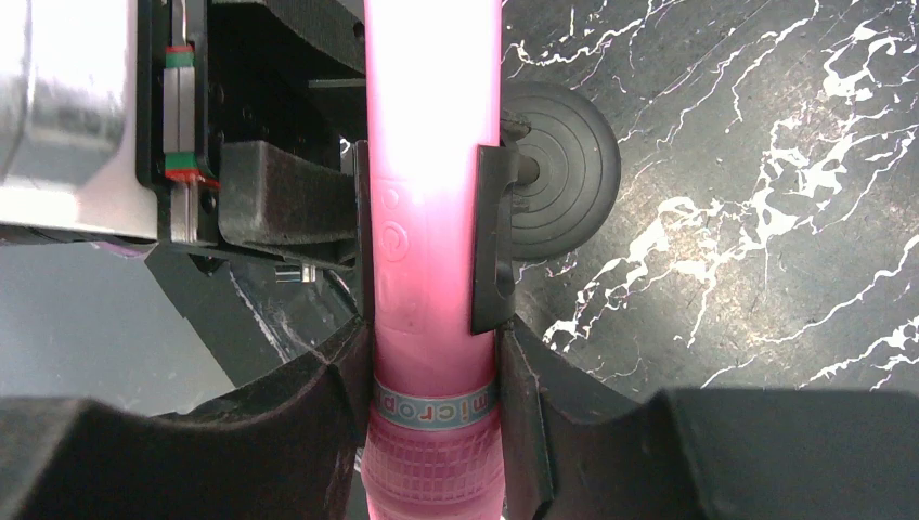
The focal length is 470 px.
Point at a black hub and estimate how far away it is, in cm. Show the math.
Pixel: (569, 141)
Edge pixels: (557, 86), (569, 251)
Apparent span = √((569 - 557)² + (251 - 86)²) = 165 px
True span ≈ 10.7 cm
Distance = focal length × true span / apparent span = 470 × 10.7 / 165 = 30.5 cm
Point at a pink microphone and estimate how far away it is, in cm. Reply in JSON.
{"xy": [431, 466], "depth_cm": 12.4}
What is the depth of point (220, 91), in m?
0.109
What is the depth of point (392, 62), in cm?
10.8
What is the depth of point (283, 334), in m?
0.364
